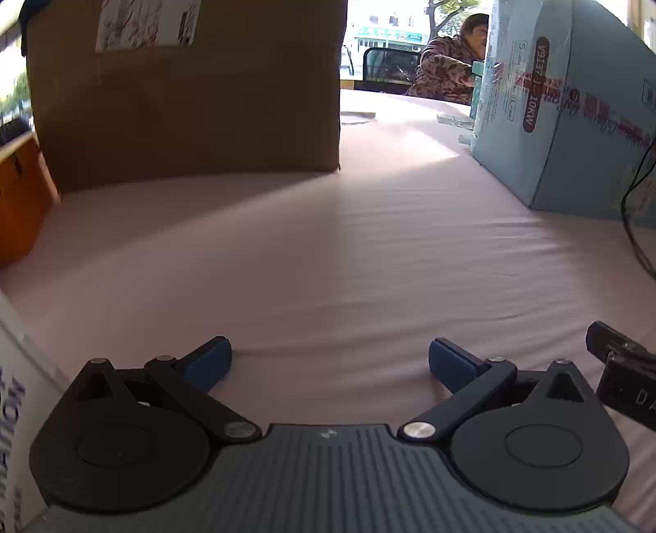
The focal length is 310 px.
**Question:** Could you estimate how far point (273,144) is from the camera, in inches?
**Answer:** 12.4in.

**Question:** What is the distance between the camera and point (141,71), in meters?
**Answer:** 0.236m.

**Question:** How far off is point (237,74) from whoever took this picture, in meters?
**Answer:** 0.256m.

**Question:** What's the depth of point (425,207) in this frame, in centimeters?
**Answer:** 28.7cm.

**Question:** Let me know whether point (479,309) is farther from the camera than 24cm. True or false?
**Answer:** False.

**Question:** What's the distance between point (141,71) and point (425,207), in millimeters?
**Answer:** 340mm.

